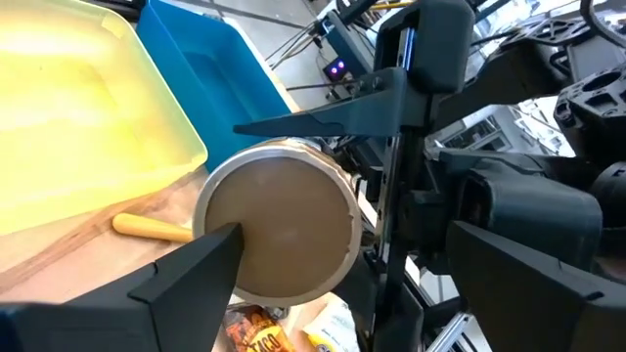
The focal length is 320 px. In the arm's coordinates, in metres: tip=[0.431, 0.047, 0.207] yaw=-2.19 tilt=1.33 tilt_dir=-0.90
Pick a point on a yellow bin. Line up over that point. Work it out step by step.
Yellow bin: at (101, 143)
Going straight down, the gripper lands at: (345, 234)
Error right in the image: about -0.080 m
Error up in the image: about 0.187 m
Image right, in the arm's axes = (cos(yaw), sin(yaw)) = (cos(-2.19), sin(-2.19)) = (-0.580, -0.814)
Image up, in the arm's axes = (-sin(yaw), cos(yaw)) = (0.814, -0.580)
Move = error right * image right + error up * image up = -0.080 * (-0.580, -0.814) + 0.187 * (0.814, -0.580) = (0.199, -0.043) m
New position = tip + move = (0.431, 0.047) + (0.199, -0.043) = (0.630, 0.004) m
Length of the move = sqrt(0.199^2 + (-0.043)^2) = 0.204 m
Lined up before the move (within 0.02 m)? 0.204 >= 0.02, so no
